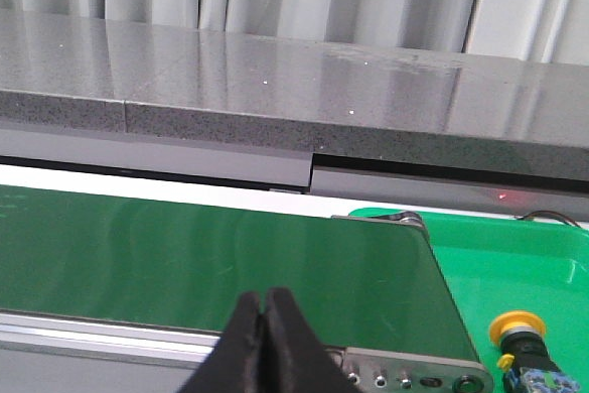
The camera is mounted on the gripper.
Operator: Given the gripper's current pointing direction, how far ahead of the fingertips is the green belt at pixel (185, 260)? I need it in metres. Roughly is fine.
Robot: Looks like 0.20 metres.
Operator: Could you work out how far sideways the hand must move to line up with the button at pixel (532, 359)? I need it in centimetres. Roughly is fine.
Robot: 17 centimetres to the right, more or less.
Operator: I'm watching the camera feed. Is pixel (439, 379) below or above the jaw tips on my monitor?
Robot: Pixel (439, 379) appears below the jaw tips in the shot.
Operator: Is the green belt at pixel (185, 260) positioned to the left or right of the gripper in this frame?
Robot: Easy: left.
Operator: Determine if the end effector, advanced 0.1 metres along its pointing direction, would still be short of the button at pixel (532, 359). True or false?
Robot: True
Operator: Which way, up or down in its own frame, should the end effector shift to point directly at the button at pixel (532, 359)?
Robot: To aim directly at the button at pixel (532, 359), the end effector must shift, in its own frame, down.
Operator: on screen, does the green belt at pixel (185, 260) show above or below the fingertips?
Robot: The green belt at pixel (185, 260) appears above the fingertips in the image.
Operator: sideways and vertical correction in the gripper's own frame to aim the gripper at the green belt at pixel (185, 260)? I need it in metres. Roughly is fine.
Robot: Move the gripper 0.06 metres to the left and 0.09 metres down.
